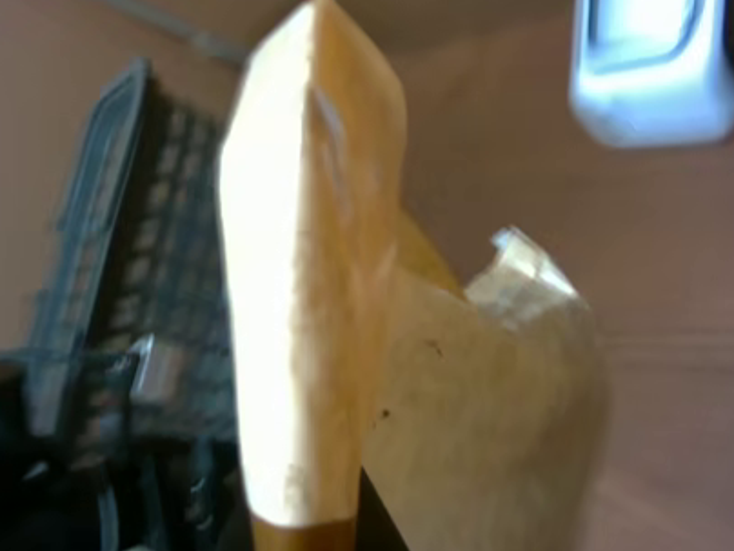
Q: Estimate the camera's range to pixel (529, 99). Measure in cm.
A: Roughly 52.4cm from the viewpoint.
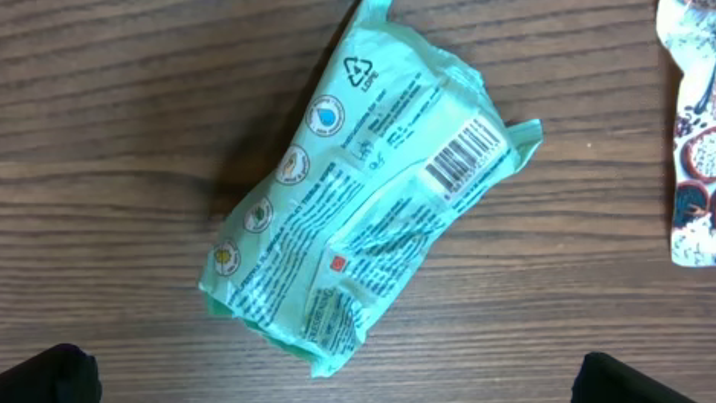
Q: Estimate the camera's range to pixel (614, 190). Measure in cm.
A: Roughly 20.4cm from the viewpoint.
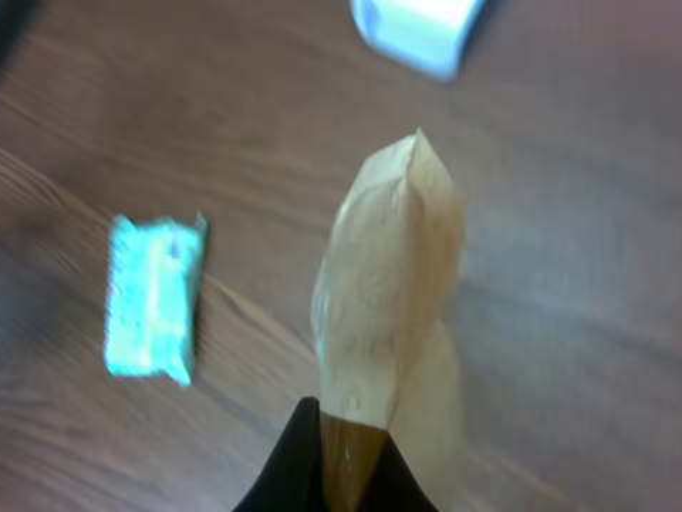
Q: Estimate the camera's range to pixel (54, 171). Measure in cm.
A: Roughly 42.7cm from the viewpoint.
